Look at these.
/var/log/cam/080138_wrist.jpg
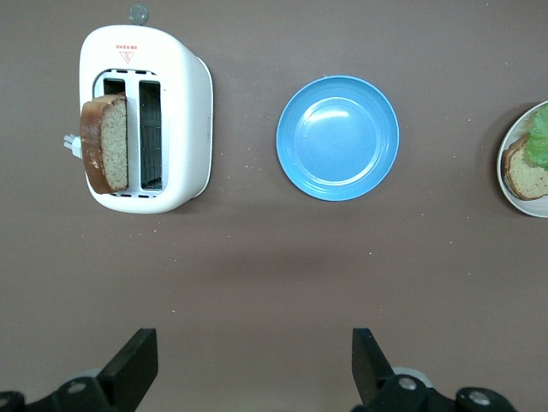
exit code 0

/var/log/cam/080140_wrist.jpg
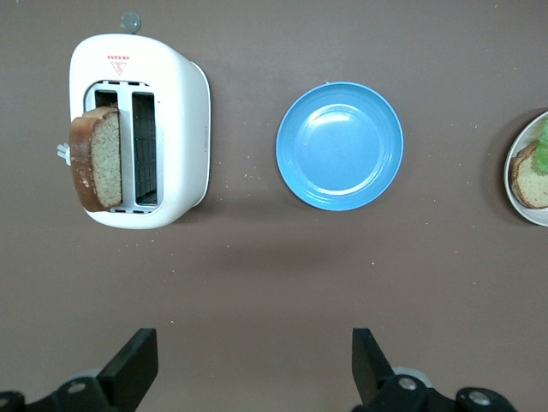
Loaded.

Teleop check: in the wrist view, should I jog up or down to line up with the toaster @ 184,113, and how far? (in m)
Up by 0.155 m
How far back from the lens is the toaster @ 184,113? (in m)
0.384 m
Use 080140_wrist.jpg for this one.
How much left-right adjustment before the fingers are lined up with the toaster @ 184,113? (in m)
Left by 0.097 m
